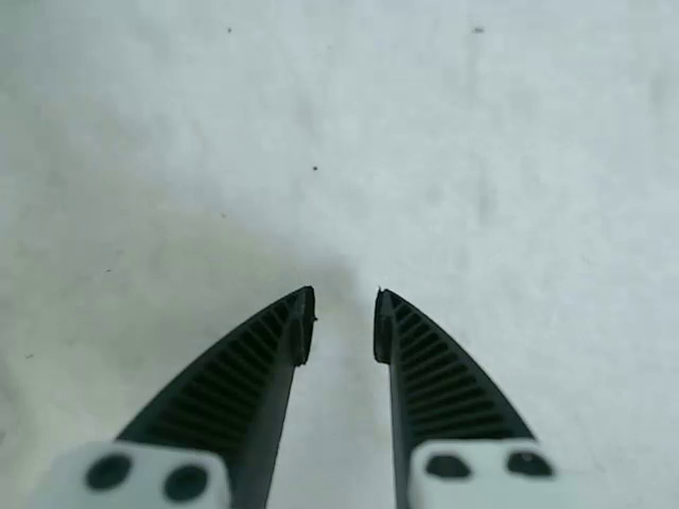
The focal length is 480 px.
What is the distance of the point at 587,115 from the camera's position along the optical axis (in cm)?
12.9

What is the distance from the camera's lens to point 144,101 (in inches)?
5.04

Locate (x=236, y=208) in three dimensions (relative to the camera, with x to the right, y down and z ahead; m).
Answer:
(-0.032, -0.013, 0.135)

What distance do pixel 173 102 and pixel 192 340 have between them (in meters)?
0.069

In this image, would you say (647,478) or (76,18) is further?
(647,478)

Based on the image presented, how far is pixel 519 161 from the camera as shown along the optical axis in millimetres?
132

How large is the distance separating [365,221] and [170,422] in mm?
73

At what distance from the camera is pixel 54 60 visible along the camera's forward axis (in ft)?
0.412

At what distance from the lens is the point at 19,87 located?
0.417ft

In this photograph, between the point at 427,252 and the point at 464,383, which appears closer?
the point at 464,383

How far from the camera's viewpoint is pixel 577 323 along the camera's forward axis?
14.3 centimetres

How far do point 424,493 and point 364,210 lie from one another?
0.081m

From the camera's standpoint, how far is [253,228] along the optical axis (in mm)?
136

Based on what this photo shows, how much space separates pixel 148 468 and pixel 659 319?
0.143 meters

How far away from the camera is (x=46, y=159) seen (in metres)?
0.132

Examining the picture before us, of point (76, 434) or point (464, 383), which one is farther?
point (76, 434)

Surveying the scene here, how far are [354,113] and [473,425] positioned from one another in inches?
3.29

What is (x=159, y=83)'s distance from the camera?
127mm

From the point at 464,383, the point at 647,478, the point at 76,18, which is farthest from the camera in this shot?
the point at 647,478

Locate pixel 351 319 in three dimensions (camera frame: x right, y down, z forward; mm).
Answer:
(1, 19, 143)

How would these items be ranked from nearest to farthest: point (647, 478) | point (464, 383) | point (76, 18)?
point (464, 383)
point (76, 18)
point (647, 478)

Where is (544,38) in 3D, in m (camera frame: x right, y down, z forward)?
(0.051, -0.056, 0.125)

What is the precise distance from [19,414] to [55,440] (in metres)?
0.014
